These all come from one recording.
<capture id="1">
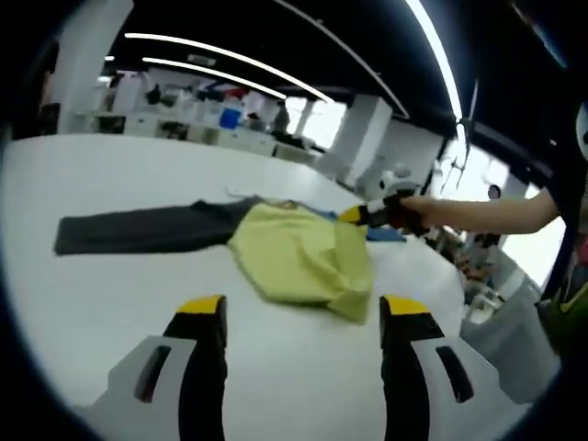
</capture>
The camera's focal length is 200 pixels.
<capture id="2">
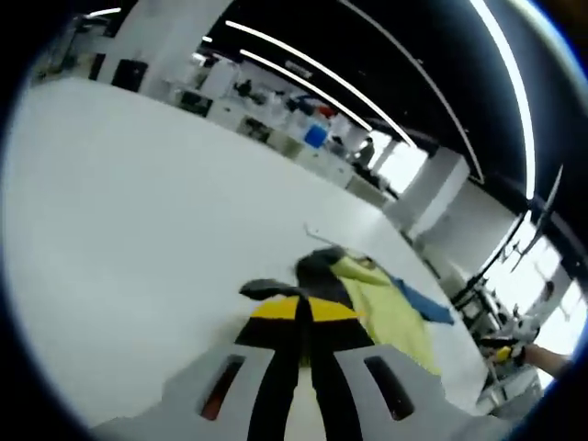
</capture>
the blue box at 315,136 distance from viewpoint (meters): 2.30
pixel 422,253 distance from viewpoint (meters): 3.53
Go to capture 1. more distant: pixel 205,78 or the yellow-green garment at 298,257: pixel 205,78
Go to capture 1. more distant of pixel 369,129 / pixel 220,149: pixel 369,129
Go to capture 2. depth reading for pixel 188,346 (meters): 0.13
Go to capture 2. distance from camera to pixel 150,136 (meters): 0.39
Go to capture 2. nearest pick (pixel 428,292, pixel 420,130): pixel 428,292
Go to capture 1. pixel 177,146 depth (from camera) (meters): 0.70
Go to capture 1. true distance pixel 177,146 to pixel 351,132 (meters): 4.04
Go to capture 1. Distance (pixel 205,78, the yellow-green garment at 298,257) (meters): 6.44
